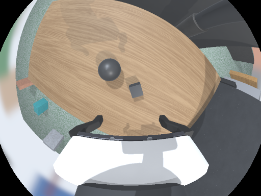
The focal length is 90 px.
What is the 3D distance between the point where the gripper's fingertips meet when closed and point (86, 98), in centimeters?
24.8

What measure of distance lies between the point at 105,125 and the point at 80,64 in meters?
0.264

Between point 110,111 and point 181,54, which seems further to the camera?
point 110,111

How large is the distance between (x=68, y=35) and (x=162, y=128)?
55.8cm

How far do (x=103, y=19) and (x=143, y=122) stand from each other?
0.419 metres

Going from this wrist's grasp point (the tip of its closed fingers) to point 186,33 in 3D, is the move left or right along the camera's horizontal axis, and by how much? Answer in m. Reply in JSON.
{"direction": "right", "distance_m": 0.258}

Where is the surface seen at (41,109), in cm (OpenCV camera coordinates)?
(-204.5, 27.7, 121.6)

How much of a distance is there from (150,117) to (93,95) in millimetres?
234

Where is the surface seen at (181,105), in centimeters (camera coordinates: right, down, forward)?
(20.5, 2.8, 30.5)

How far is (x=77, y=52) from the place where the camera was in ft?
0.784

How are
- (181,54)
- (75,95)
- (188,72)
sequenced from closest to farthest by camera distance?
(181,54), (188,72), (75,95)

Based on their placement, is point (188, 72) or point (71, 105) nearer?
point (188, 72)

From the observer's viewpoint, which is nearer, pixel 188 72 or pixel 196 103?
pixel 188 72

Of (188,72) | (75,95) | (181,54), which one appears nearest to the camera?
(181,54)

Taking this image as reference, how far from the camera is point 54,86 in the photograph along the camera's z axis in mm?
287

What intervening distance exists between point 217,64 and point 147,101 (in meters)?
1.930

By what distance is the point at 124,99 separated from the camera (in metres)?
0.302

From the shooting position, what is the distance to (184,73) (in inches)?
10.24

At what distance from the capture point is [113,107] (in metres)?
0.315

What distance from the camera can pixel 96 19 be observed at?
0.194 meters

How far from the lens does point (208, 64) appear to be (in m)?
0.235

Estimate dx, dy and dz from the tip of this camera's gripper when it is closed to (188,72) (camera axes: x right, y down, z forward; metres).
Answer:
(0.212, -0.124, 0.132)

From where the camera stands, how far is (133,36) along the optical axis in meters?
0.223

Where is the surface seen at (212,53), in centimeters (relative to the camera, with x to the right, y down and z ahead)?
(156.5, -84.8, 93.0)

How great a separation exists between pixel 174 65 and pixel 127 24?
208 millimetres

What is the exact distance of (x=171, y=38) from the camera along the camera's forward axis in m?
0.217
